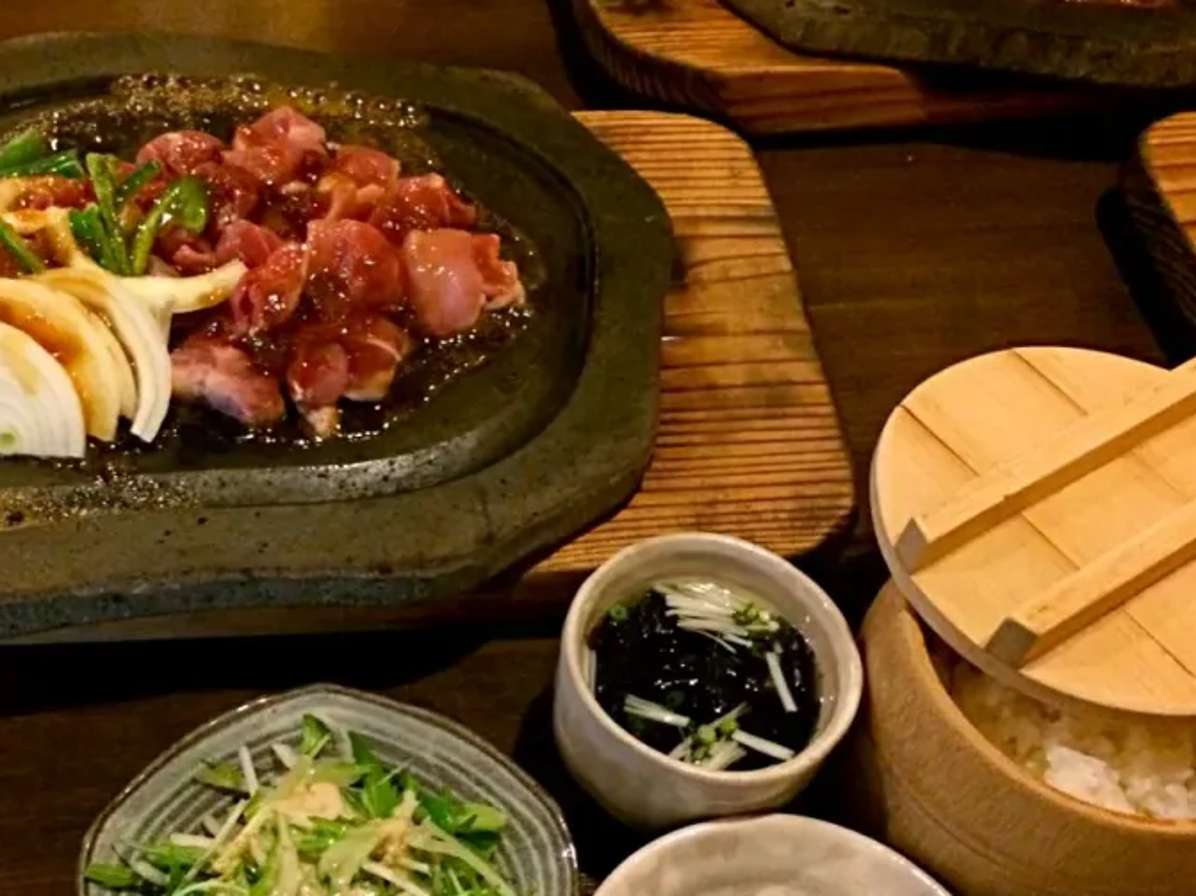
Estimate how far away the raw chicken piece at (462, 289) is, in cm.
53.5
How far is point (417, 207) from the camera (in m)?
0.556
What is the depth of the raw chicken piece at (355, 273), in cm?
52.8
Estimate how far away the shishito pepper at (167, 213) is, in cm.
54.1
